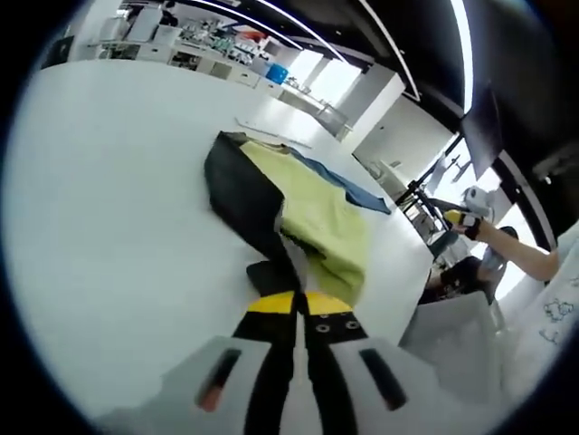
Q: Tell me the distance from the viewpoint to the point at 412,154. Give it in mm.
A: Roughly 4143 millimeters.
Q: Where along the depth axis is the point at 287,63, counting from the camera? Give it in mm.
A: Roughly 5430 millimeters.
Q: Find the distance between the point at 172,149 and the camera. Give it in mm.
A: Roughly 240 millimeters.
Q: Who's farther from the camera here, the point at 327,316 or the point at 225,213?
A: The point at 225,213.
